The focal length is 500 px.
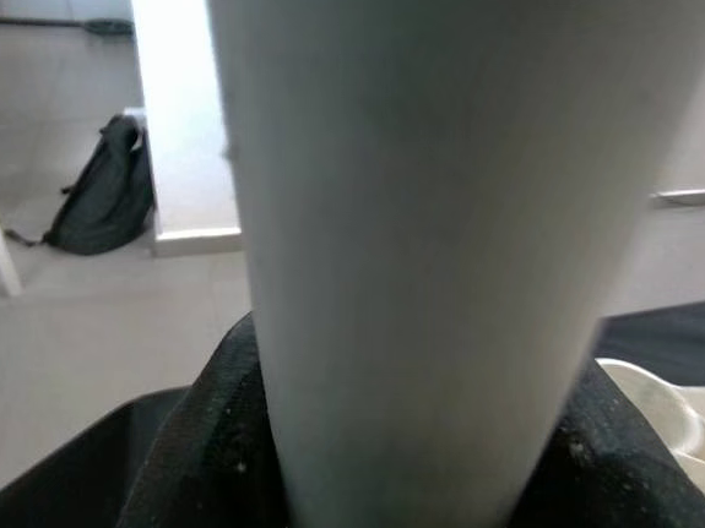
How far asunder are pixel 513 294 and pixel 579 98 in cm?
2.0

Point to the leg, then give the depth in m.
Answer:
[424,249], 0.049 m

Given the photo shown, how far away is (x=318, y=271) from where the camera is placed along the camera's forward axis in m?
0.054

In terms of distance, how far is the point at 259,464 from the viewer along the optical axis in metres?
0.060

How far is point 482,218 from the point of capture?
47 mm

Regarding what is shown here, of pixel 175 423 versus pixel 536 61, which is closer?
pixel 536 61

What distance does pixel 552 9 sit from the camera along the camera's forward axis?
0.125 ft

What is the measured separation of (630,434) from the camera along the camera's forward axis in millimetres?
61

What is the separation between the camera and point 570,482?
0.059 metres

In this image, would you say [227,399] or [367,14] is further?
[227,399]

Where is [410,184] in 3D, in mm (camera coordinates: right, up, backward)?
(5, 7, -46)

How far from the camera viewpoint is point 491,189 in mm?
46

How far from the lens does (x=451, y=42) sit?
1.55 inches

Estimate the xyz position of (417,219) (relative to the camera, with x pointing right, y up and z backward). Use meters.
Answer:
(0.006, 0.004, -0.047)

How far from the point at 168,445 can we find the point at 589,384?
0.054 metres

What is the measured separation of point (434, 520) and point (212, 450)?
0.027 metres
